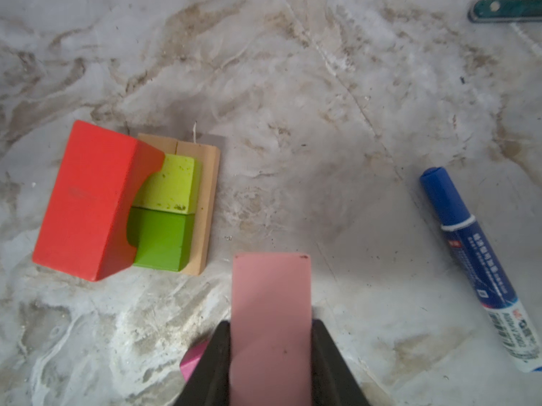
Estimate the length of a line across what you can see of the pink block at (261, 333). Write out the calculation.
Actual size: about 2.8 cm
Endpoints: (231, 333), (310, 333)
Size in the image = 310 - 231 = 79 px
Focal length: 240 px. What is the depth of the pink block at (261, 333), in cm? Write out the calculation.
Depth = focal length * actual size / size in the image = 240 * 2.8 / 79 = 8.5 cm
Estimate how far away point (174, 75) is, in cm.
16.6
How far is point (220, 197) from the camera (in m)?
0.16
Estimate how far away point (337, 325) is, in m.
0.16
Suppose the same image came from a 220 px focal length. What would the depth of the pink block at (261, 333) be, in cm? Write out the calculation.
Depth = focal length * actual size / size in the image = 220 * 2.8 / 79 = 7.8 cm
